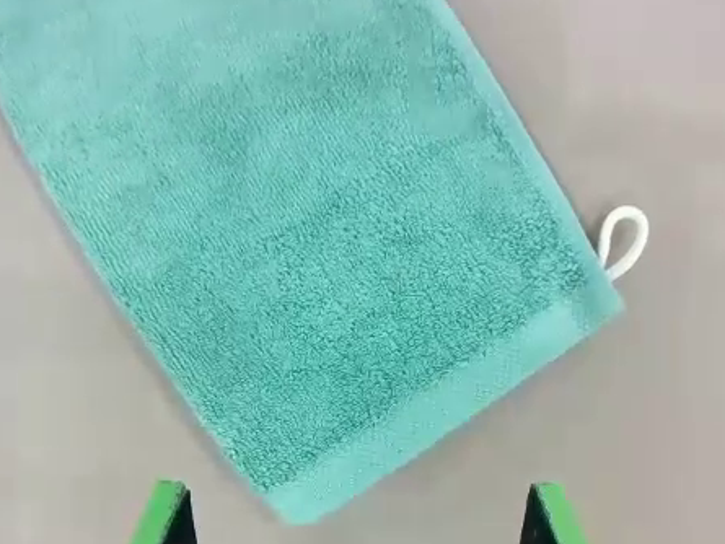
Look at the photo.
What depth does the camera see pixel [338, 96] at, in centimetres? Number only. 22.5
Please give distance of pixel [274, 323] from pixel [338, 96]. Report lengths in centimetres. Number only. 9.4
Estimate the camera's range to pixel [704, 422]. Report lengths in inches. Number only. 9.7
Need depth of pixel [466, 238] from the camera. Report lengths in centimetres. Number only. 23.3
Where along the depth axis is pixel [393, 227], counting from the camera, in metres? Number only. 0.232
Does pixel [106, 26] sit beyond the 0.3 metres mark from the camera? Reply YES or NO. NO.
